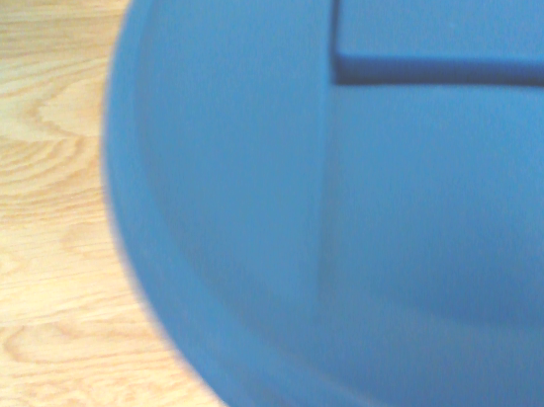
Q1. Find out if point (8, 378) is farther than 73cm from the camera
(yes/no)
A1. no

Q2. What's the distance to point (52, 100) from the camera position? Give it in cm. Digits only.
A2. 33.9

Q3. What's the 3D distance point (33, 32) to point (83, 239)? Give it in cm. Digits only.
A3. 13.2

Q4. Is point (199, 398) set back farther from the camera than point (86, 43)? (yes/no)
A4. no

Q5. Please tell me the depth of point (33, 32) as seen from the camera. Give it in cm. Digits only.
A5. 35.3

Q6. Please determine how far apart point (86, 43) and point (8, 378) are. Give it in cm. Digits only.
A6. 18.8

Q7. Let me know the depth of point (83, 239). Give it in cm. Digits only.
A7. 31.5

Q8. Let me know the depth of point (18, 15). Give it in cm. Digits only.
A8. 35.7

